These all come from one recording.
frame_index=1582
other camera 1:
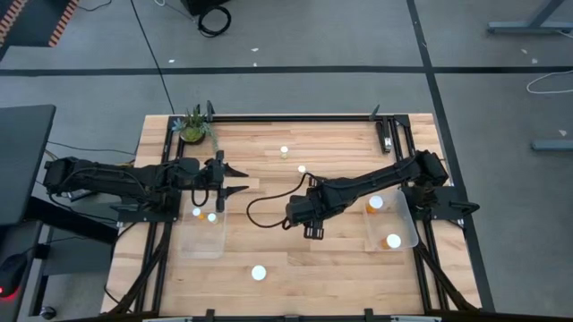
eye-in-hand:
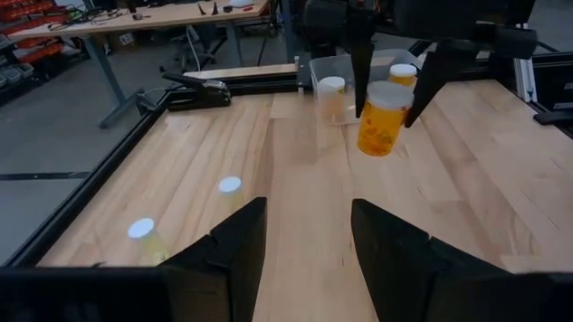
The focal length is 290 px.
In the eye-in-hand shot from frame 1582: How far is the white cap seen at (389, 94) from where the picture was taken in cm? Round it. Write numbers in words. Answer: Twenty-seven centimetres
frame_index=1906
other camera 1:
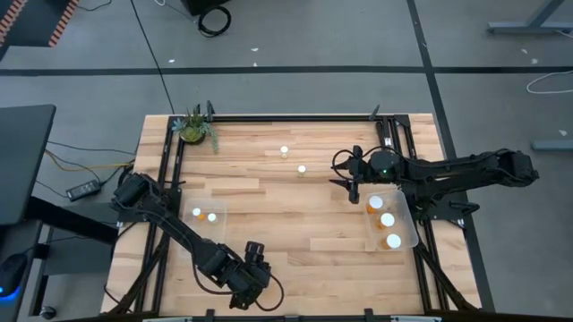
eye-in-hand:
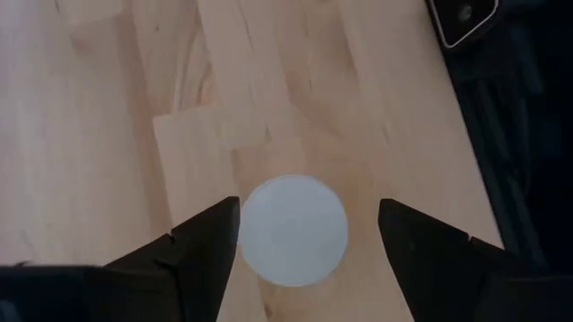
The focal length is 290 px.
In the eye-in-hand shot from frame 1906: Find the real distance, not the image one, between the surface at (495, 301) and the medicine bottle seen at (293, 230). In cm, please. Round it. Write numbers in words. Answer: Seven centimetres
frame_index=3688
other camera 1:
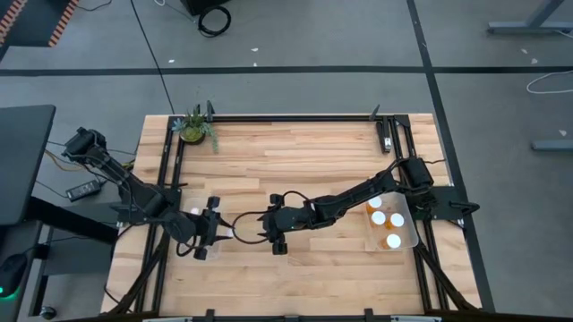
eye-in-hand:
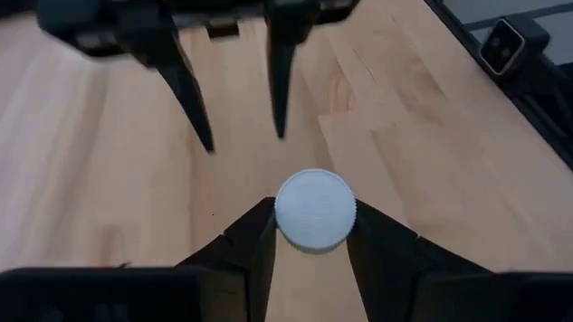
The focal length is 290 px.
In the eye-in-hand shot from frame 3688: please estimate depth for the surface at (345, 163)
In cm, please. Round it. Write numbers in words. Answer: Twenty-eight centimetres
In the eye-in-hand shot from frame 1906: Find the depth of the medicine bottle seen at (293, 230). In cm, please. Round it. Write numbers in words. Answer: Twelve centimetres
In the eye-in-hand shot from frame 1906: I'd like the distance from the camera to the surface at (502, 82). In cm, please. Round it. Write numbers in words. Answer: Eighteen centimetres
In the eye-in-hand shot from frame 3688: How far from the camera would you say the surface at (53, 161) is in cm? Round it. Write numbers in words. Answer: Thirty-two centimetres
